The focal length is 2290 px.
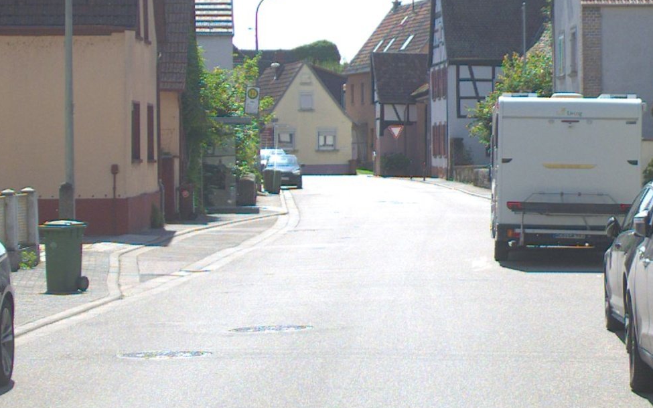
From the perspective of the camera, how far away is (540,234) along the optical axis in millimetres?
35680

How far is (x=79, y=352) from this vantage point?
66.4 ft

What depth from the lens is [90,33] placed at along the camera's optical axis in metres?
42.8

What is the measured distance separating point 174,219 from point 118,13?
21.5 feet

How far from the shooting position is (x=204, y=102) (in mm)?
61104

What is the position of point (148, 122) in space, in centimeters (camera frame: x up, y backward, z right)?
(175, -4988, -386)

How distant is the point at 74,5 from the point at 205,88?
38.0 ft

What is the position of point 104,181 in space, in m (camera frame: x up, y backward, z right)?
(0.48, -49.58, -4.78)

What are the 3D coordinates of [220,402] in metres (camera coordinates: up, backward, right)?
(-1.33, -15.54, -0.71)

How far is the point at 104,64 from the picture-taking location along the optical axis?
1949 inches

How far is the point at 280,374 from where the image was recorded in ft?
57.5

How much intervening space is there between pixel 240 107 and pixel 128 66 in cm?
2272

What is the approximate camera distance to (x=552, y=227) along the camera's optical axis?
117ft

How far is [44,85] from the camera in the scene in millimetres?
49446

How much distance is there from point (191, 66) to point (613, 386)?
45.1 meters

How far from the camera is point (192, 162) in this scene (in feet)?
197
